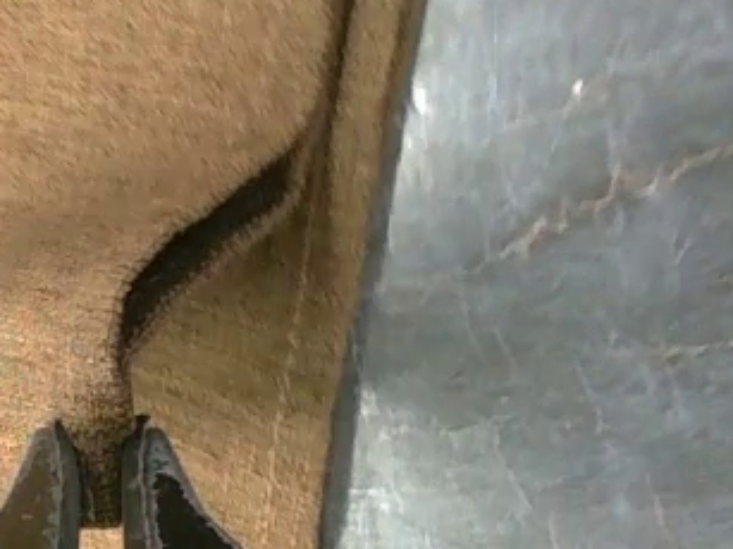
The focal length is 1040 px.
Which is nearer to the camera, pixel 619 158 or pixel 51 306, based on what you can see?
pixel 619 158

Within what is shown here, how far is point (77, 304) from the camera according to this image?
0.533ft

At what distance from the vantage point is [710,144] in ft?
0.44

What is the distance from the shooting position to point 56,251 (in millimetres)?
166

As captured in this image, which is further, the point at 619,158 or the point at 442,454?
the point at 442,454

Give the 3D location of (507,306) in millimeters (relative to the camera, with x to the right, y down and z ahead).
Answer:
(18, 5, 150)

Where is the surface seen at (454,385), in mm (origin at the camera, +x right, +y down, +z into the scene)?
(12, 16, 156)

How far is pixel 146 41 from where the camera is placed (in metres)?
0.15

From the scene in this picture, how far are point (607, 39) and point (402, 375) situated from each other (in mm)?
54

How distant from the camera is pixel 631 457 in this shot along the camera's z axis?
5.93 inches

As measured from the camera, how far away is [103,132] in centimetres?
16.0

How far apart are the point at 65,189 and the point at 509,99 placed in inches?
2.77

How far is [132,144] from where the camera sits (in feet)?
0.52

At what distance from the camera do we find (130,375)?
0.17m

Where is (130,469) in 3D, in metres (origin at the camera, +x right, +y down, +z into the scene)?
(-0.028, 0.023, 0.120)

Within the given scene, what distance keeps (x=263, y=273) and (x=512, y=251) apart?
0.04 metres

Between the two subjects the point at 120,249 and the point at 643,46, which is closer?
the point at 643,46

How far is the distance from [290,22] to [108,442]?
0.210 feet

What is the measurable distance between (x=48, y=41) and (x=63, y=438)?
0.213ft

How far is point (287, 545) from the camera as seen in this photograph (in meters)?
0.17

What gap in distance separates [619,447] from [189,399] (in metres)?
0.07
